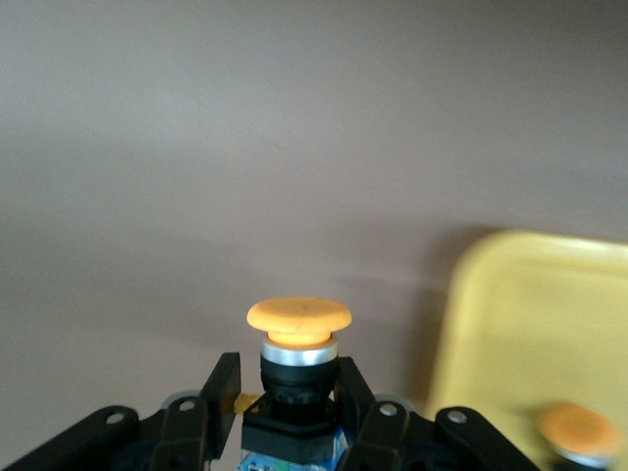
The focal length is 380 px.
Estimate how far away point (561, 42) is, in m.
0.227
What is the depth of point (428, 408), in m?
0.276
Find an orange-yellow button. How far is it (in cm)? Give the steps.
Pixel: (299, 321)
Edge pixels: (247, 321), (350, 321)
Apparent span = 350 − 247 = 103 px
True span ≈ 4.0 cm
Depth = focal length × true span ÷ apparent span = 380 × 4.0 ÷ 103 = 14.8 cm
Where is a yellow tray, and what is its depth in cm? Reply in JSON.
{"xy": [535, 329], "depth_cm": 25.7}
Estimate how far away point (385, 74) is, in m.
0.242
